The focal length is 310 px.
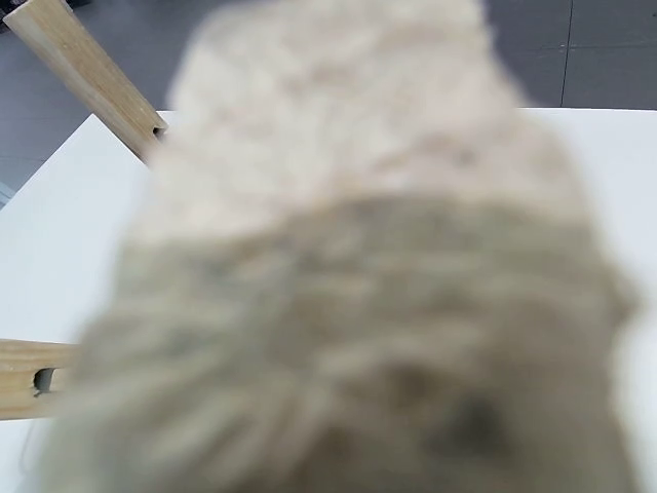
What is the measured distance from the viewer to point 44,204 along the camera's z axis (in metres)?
0.483

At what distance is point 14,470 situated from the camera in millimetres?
272

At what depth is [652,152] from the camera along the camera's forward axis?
0.260 metres

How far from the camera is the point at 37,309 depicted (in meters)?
0.369

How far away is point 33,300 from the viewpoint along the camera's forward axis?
380 mm

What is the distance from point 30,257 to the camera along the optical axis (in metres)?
0.425

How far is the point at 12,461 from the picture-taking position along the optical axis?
277mm

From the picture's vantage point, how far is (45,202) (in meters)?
0.483
